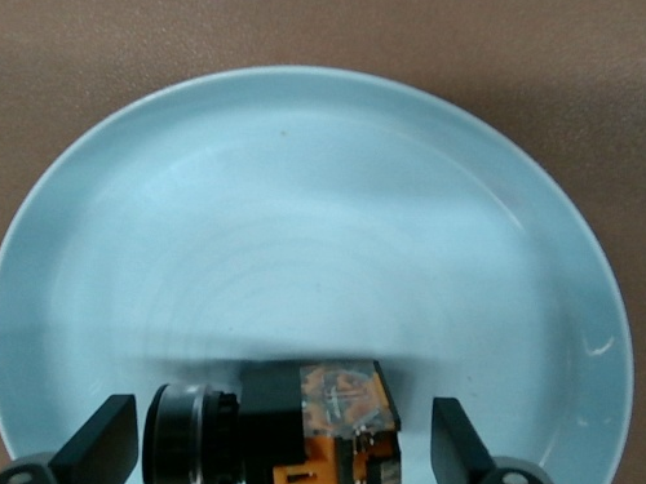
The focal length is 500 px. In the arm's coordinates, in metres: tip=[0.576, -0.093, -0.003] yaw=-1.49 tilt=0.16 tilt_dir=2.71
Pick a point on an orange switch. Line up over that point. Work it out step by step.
Orange switch: at (287, 443)
Going straight down, the gripper lands at: (284, 424)
Gap right in the image ≈ 0.006 m
Gap up in the image ≈ 0.018 m, ignoring height (the point only appears below the landing spot because of the viewpoint)
Image right, in the arm's axes = (cos(yaw), sin(yaw)) = (cos(-1.49), sin(-1.49)) = (0.081, -0.997)
Image up, in the arm's axes = (-sin(yaw), cos(yaw)) = (0.997, 0.081)
Move = gap right × image right + gap up × image up = 0.006 × (0.081, -0.997) + 0.018 × (0.997, 0.081) = (0.018, -0.005) m
Target = tip + move = (0.576, -0.093) + (0.018, -0.005) = (0.594, -0.098) m
Distance to move = √(0.018² + (-0.005)²) = 0.019 m
Lined up to begin with (within 0.02 m)? 0.019 < 0.02, so yes
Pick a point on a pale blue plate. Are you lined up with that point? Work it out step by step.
Pale blue plate: at (287, 205)
Going straight down, the gripper lands at: (284, 424)
Gap right in the image ≈ 0.004 m
Gap up in the image ≈ 0.074 m
Image right, in the arm's axes = (cos(yaw), sin(yaw)) = (cos(-1.49), sin(-1.49)) = (0.081, -0.997)
Image up, in the arm's axes = (-sin(yaw), cos(yaw)) = (0.997, 0.081)
Move = gap right × image right + gap up × image up = 0.004 × (0.081, -0.997) + 0.074 × (0.997, 0.081) = (0.074, 0.002) m
Target = tip + move = (0.576, -0.093) + (0.074, 0.002) = (0.650, -0.091) m
Distance to move = √(0.074² + 0.002²) = 0.074 m
Lined up (within 0.02 m)? 0.074 ≥ 0.02, so no
